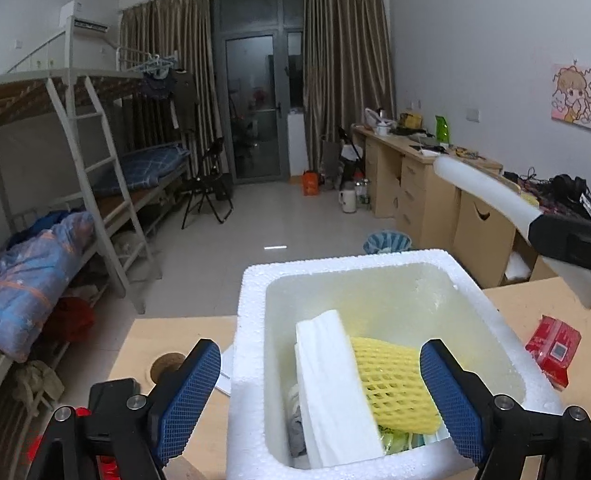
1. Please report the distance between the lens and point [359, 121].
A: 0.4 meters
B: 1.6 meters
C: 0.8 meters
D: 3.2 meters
D
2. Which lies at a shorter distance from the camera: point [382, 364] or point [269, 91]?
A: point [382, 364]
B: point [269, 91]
A
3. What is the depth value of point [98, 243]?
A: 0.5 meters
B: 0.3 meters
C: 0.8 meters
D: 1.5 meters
D
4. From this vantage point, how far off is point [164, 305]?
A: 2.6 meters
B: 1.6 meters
B
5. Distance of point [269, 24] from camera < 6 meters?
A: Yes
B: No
A
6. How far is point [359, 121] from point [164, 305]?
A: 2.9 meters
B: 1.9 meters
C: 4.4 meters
A
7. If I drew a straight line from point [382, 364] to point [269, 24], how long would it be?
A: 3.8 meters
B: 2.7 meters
A
